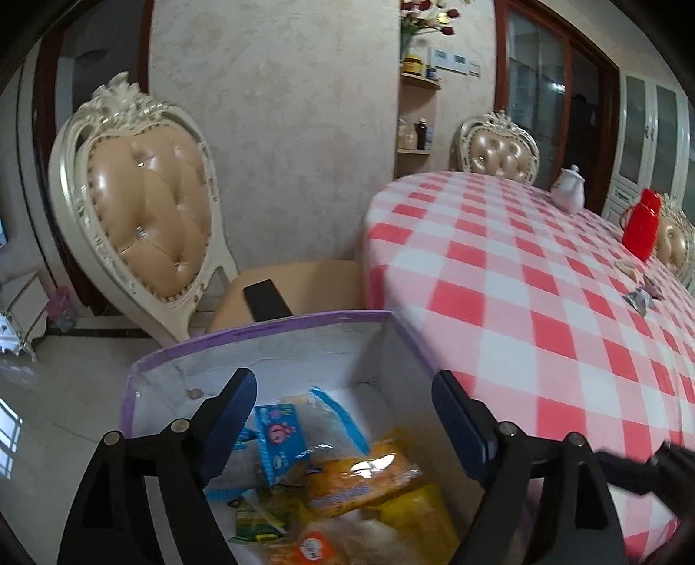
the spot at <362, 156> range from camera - 0.937 metres
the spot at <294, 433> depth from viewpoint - 0.199 metres
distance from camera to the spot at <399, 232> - 0.354 metres
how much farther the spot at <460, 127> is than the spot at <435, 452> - 0.955 metres
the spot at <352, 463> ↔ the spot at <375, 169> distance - 1.022 metres
